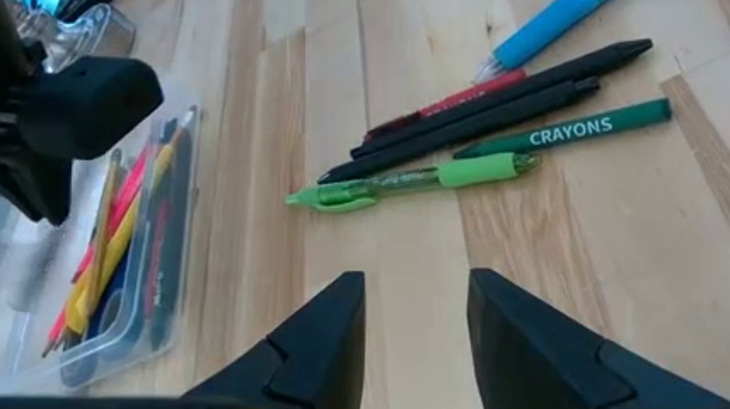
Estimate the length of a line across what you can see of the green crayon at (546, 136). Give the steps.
True size ~ 8.5 cm
Edges: (455, 158), (669, 108)
Size in pixels = sqrt((669 - 455)**2 + (158 - 108)**2) = 220 px
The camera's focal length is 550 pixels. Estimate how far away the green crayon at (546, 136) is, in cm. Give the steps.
Depth = focal length * true size / size in pixels = 550 * 8.5 / 220 = 21.2 cm
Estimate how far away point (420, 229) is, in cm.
24.7
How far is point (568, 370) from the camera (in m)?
0.066
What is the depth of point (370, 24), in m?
0.340
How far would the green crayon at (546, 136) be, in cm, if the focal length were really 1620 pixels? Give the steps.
Depth = focal length * true size / size in pixels = 1620 * 8.5 / 220 = 62.6 cm
